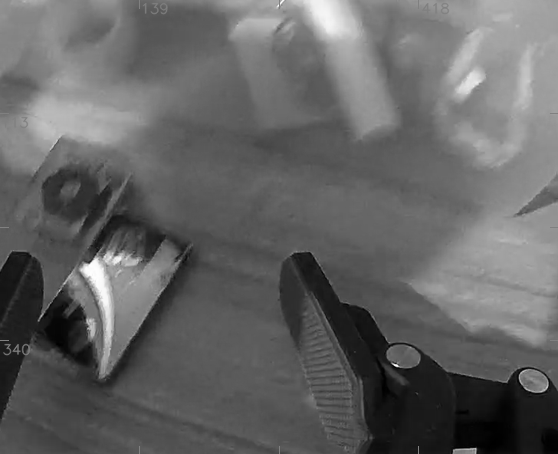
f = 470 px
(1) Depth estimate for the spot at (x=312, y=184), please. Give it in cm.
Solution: 15.7 centimetres
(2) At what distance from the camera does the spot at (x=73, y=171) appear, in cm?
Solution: 13.8 centimetres
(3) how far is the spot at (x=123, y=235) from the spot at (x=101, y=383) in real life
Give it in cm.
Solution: 4.4 centimetres
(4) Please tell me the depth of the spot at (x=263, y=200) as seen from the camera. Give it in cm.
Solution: 15.3 centimetres
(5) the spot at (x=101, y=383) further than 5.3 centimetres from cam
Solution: Yes
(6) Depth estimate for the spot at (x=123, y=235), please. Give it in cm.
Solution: 13.5 centimetres
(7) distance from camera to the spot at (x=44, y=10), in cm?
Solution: 12.4 centimetres
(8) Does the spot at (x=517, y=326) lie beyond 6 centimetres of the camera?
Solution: Yes
